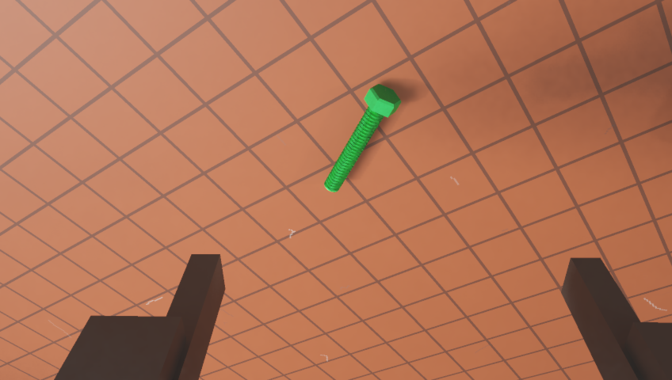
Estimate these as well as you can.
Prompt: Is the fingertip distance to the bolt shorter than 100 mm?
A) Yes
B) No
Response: A)

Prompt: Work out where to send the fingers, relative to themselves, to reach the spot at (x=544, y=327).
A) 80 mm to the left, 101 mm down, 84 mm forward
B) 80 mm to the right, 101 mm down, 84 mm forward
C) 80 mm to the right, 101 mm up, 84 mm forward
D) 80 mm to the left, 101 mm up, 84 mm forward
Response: B)

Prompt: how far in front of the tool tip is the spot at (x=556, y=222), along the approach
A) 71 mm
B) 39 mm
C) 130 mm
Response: A)

